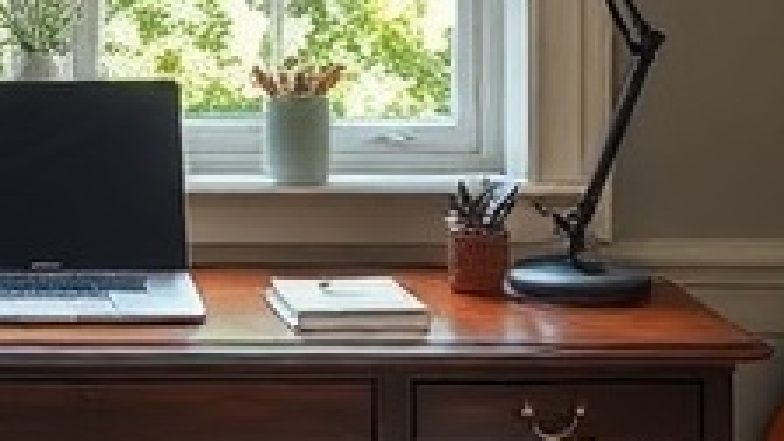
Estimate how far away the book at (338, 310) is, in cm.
370.0
